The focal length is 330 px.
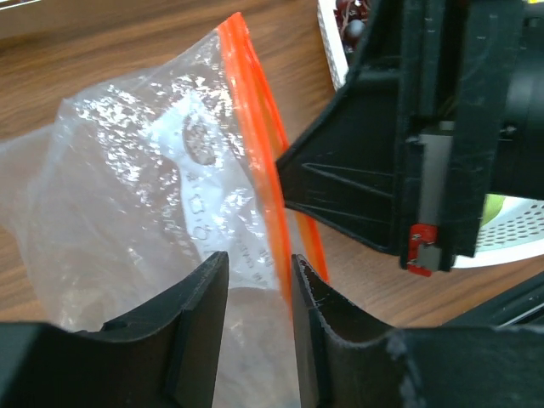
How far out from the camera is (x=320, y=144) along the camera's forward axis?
139 millimetres

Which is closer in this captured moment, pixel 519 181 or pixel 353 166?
pixel 519 181

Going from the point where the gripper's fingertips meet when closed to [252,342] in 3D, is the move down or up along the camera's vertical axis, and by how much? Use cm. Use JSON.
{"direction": "down", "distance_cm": 11.1}

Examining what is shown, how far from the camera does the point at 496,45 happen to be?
7.3 cm

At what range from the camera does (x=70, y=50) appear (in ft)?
1.16

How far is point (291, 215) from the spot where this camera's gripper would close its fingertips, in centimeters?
3.7

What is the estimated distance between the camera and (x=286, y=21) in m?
0.38

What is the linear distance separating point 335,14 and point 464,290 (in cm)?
31.9

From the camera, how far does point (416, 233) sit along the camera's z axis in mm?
107

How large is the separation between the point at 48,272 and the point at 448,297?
404 mm

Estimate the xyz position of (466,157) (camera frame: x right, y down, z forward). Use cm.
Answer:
(5.0, -1.3, 8.6)

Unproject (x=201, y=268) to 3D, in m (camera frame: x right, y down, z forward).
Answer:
(-0.028, 0.023, 0.122)

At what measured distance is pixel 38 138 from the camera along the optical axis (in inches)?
13.15

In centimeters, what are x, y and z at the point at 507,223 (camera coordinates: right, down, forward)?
(23.6, 1.7, 33.5)

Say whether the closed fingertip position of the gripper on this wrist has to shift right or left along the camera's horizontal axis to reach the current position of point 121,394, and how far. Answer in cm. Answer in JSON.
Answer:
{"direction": "left", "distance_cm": 1.7}

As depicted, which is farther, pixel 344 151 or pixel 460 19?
pixel 344 151

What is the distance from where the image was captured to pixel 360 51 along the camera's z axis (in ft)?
0.34

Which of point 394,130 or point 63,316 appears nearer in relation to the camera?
point 394,130

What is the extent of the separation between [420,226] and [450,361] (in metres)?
0.08

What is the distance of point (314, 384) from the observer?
68 millimetres

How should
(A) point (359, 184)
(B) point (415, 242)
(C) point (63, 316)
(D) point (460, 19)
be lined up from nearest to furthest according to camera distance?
1. (D) point (460, 19)
2. (B) point (415, 242)
3. (A) point (359, 184)
4. (C) point (63, 316)

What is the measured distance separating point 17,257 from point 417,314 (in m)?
0.41

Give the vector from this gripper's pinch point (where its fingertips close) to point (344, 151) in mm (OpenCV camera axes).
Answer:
(35, -46, -15)

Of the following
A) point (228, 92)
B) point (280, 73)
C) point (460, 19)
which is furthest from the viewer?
point (280, 73)

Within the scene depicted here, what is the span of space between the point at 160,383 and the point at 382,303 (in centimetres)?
31.8

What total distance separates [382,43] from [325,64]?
293 millimetres

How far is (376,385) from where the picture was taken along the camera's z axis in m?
0.04
